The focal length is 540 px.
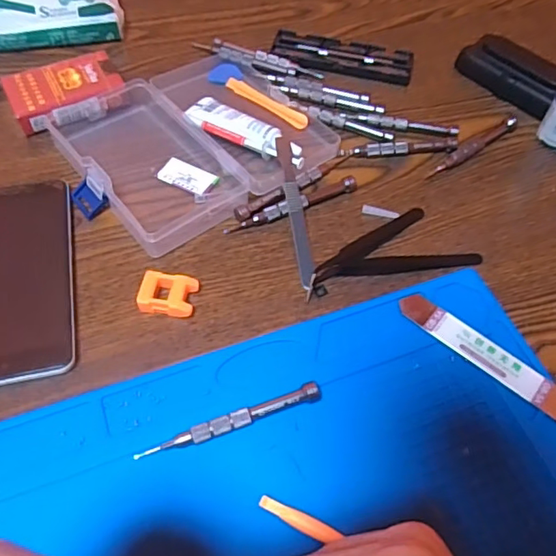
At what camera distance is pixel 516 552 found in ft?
0.893

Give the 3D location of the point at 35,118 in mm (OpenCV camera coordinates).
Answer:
(-187, -123, 415)

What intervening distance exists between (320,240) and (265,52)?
0.207m

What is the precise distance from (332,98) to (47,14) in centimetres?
26.3

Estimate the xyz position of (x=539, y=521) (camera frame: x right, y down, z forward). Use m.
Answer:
(0.137, 0.127, 0.280)

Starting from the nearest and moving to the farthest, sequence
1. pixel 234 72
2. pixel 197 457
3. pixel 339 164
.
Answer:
pixel 197 457 → pixel 339 164 → pixel 234 72

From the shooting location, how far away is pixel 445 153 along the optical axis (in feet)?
1.396

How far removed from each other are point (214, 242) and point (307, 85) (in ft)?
0.593

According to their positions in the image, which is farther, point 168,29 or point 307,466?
point 168,29

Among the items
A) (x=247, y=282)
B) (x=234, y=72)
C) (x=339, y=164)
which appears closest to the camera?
(x=247, y=282)

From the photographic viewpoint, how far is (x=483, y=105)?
46.8 centimetres

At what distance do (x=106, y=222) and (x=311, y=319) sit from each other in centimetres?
16.3

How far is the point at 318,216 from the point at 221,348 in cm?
12.5

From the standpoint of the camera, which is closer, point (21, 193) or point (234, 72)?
point (21, 193)

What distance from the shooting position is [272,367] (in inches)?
12.64

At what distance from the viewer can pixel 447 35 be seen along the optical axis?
52.8cm

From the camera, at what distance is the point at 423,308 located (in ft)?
1.131

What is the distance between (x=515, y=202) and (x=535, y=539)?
237mm

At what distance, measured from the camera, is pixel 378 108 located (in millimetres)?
447

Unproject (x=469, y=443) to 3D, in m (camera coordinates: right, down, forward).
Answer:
(0.108, 0.093, 0.301)

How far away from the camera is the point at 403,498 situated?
0.932ft

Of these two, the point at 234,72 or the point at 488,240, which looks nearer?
the point at 488,240

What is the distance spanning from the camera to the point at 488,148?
1.436ft
